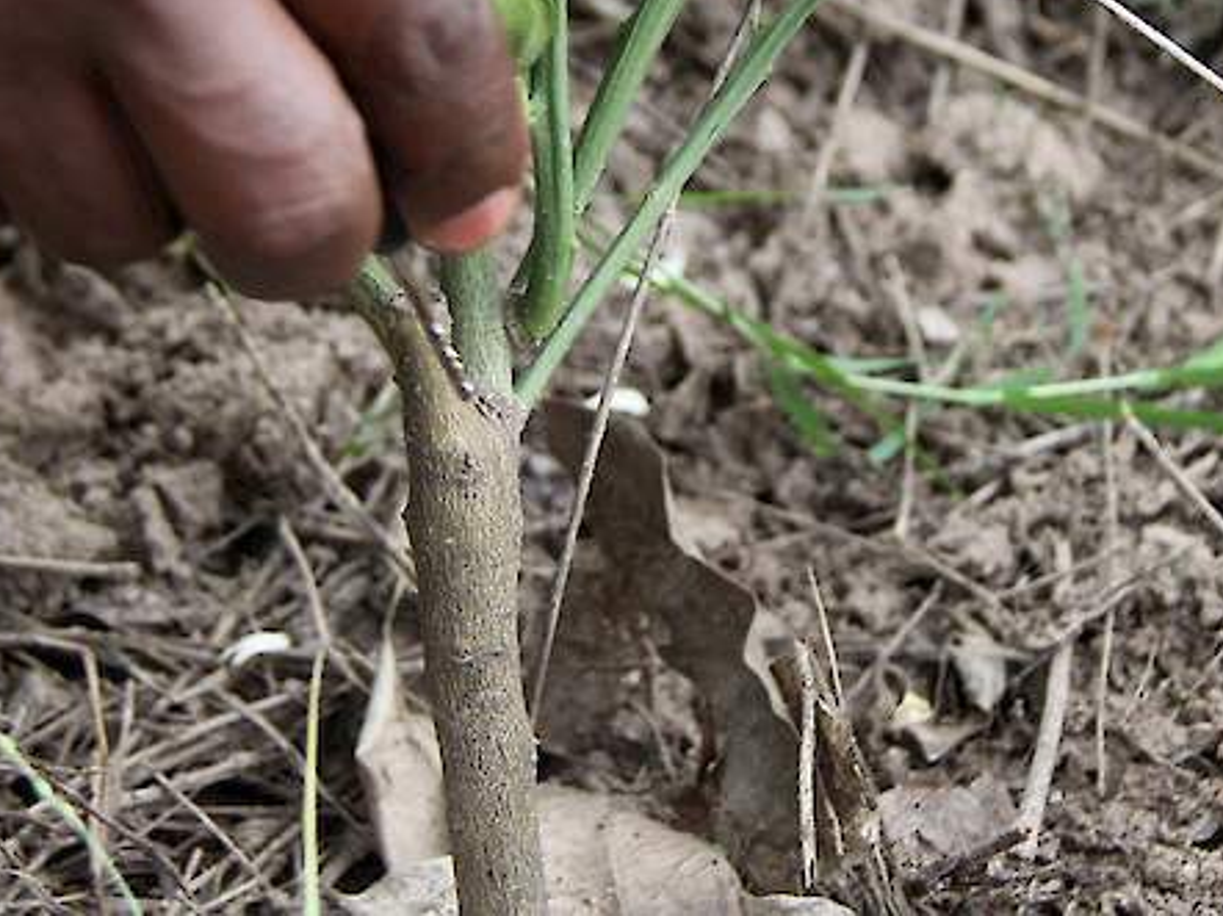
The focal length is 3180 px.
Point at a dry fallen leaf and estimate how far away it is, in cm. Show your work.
Position in the image: (706, 657)
Opposite edges: (563, 408), (801, 884)
Apparent span = sqrt((801 - 563)^2 + (884 - 408)^2) = 532 px
True span ≈ 6.3 cm
Distance = focal length * true span / apparent span = 3180 * 6.3 / 532 = 37.7 cm
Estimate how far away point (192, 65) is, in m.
0.262
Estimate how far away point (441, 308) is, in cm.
32.3
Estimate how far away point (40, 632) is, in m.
0.402
